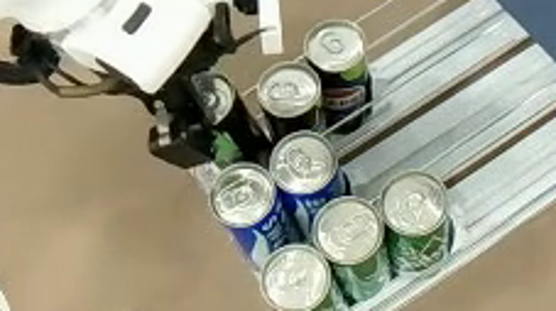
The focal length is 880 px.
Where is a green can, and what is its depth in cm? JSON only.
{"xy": [349, 228], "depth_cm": 63.9}
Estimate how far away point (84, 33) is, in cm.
52.0
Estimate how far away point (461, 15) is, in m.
0.868
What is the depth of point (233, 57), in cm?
88.0
